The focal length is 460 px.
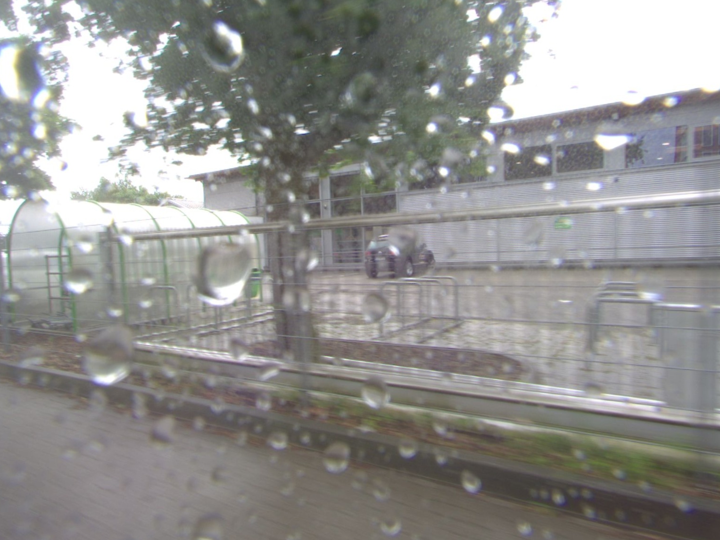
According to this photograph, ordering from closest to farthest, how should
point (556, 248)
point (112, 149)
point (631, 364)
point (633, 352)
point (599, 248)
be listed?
point (599, 248)
point (556, 248)
point (112, 149)
point (631, 364)
point (633, 352)

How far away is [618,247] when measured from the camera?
2764 millimetres

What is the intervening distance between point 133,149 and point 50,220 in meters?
6.67

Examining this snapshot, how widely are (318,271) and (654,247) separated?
215cm

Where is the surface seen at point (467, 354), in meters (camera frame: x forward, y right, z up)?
(5.60, 1.28, -0.97)

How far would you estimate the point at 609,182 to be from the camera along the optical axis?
20.8 m

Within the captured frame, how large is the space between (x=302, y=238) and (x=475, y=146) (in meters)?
1.39

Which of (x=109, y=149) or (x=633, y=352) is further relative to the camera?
(x=633, y=352)

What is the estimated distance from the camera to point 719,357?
7.66ft

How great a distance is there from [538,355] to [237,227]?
424 centimetres

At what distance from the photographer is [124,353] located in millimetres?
4984

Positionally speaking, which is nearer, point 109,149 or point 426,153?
point 426,153

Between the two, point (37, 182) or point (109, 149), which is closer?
point (109, 149)

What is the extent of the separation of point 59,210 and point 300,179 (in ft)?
19.7

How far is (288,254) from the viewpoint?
13.0 feet

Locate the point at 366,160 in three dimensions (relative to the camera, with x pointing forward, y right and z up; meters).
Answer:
(4.03, 0.05, 0.92)

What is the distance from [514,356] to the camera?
525 centimetres

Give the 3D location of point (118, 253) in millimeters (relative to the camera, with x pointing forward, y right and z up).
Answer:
(4998, -2671, 179)

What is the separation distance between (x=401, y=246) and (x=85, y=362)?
13.8ft

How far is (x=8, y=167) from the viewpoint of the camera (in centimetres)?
856

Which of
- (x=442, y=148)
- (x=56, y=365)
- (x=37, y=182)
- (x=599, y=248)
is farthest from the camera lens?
(x=37, y=182)

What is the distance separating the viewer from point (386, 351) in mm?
5776

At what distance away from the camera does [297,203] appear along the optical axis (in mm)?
4277
